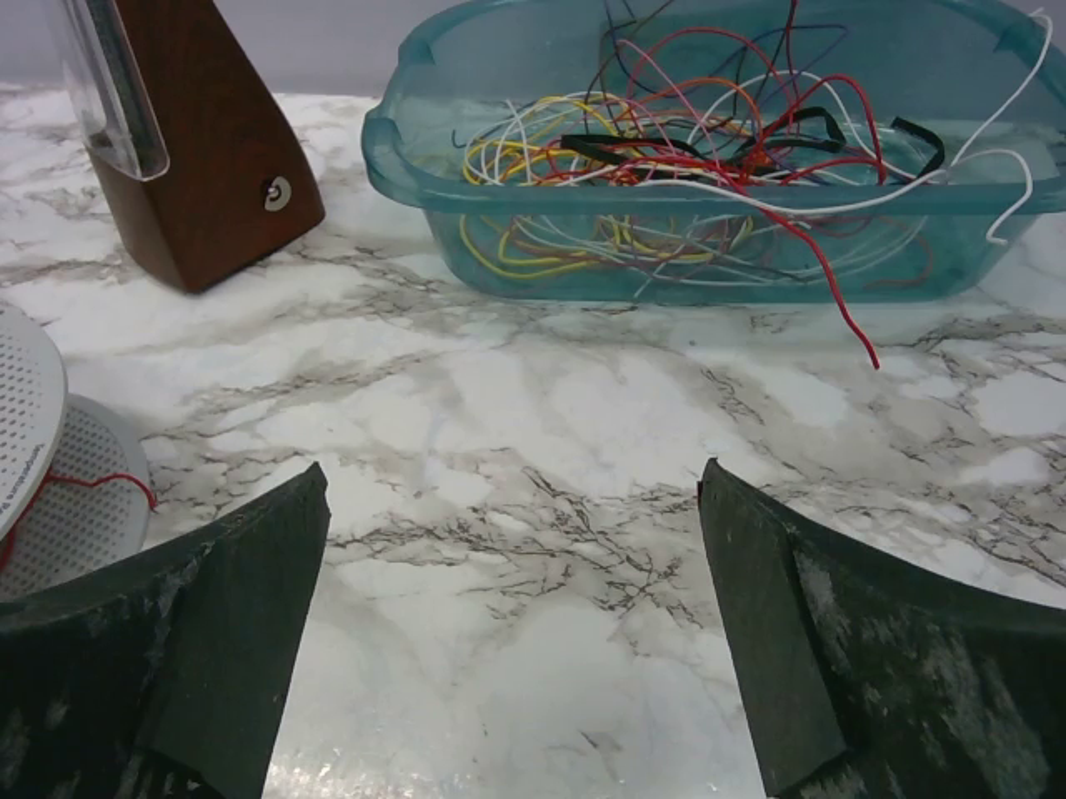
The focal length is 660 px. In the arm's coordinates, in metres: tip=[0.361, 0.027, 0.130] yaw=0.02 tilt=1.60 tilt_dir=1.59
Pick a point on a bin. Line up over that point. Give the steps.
Bin: pixel (500, 250)
Where the gripper would land: (535, 672)
Gap right in the image ≈ -0.015 m
Gap up in the image ≈ 0.194 m
Image right, in the arm's axes = (cos(yaw), sin(yaw)) = (cos(0.02), sin(0.02)) = (1.000, 0.020)
Image up, in the arm's axes = (-sin(yaw), cos(yaw)) = (-0.020, 1.000)
Move = gap right × image right + gap up × image up = -0.015 × (1.000, 0.020) + 0.194 × (-0.020, 1.000) = (-0.019, 0.194) m
New position = tip + move = (0.361, 0.027) + (-0.019, 0.194) = (0.342, 0.221) m
Length of the move = √((-0.019)² + 0.194²) = 0.195 m
Lined up before the move (within 0.02 m)? 0.195 ≥ 0.02, so no
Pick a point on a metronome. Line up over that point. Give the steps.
Metronome: pixel (184, 158)
Where the gripper would land: (535, 672)
Gap right in the image ≈ -0.181 m
Gap up in the image ≈ 0.241 m
Image right, in the arm's axes = (cos(yaw), sin(yaw)) = (cos(0.02), sin(0.02)) = (1.000, 0.020)
Image up, in the arm's axes = (-sin(yaw), cos(yaw)) = (-0.020, 1.000)
Move = gap right × image right + gap up × image up = -0.181 × (1.000, 0.020) + 0.241 × (-0.020, 1.000) = (-0.186, 0.237) m
New position = tip + move = (0.361, 0.027) + (-0.186, 0.237) = (0.175, 0.264) m
Length of the move = √((-0.186)² + 0.237²) = 0.301 m
Lined up before the move (within 0.02 m)? 0.301 ≥ 0.02, so no
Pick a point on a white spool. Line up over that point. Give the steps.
White spool: pixel (37, 475)
Where the gripper would land: (535, 672)
Gap right in the image ≈ -0.168 m
Gap up in the image ≈ 0.046 m
Image right, in the arm's axes = (cos(yaw), sin(yaw)) = (cos(0.02), sin(0.02)) = (1.000, 0.020)
Image up, in the arm's axes = (-sin(yaw), cos(yaw)) = (-0.020, 1.000)
Move = gap right × image right + gap up × image up = -0.168 × (1.000, 0.020) + 0.046 × (-0.020, 1.000) = (-0.169, 0.043) m
New position = tip + move = (0.361, 0.027) + (-0.169, 0.043) = (0.192, 0.070) m
Length of the move = √((-0.169)² + 0.043²) = 0.174 m
Lined up before the move (within 0.02 m)? 0.174 ≥ 0.02, so no
